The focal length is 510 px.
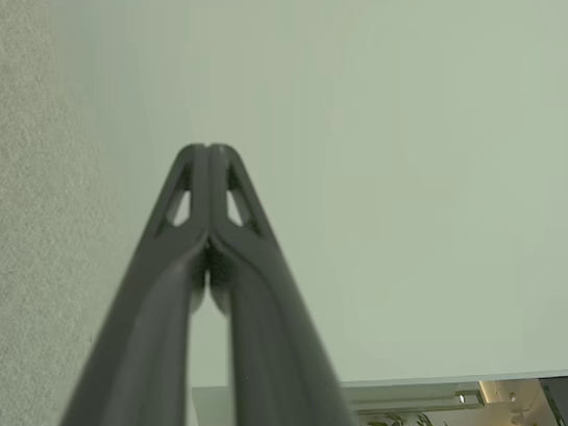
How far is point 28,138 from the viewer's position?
0.28 metres

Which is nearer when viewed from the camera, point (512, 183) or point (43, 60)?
point (43, 60)

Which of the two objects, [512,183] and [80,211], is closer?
[80,211]

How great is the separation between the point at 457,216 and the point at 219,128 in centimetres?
40.9

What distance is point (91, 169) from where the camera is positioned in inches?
14.85

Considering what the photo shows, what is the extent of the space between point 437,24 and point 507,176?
284mm

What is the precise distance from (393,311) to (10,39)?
90.1cm

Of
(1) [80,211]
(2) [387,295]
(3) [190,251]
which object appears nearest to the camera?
(3) [190,251]

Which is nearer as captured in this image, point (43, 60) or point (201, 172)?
point (201, 172)

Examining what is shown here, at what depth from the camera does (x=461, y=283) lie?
0.99 metres

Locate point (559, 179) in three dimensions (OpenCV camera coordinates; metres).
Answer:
(0.406, -0.056, 0.833)

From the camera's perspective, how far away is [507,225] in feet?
2.94

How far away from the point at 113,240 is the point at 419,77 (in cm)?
48.6

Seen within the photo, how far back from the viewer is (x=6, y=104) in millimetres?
252

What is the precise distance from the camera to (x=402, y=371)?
45.91 inches

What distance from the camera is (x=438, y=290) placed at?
999 millimetres

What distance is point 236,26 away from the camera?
2.129 ft

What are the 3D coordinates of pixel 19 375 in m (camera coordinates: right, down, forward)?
(-0.136, 0.085, 0.258)

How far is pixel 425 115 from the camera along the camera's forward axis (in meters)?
0.75

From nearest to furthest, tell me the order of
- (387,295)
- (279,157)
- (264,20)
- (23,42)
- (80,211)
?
(23,42), (80,211), (264,20), (279,157), (387,295)

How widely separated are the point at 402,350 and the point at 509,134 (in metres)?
0.52

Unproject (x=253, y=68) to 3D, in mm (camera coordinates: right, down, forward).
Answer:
(-40, -204, 691)

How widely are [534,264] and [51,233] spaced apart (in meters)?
0.86
